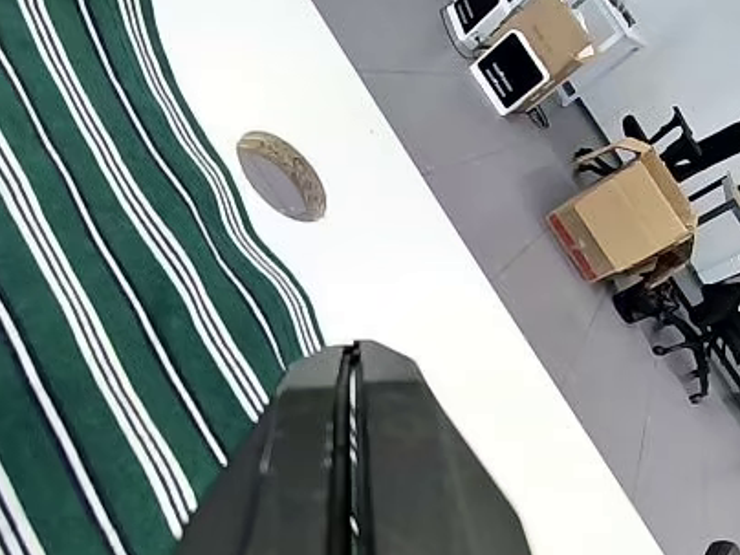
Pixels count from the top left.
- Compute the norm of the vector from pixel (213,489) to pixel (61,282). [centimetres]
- approx. 14.5 centimetres
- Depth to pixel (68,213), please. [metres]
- approx. 0.200 metres
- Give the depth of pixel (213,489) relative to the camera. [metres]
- approx. 0.065 metres
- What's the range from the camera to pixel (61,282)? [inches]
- approx. 7.2 inches
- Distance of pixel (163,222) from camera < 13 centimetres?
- nope
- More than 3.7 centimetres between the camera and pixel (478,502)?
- yep
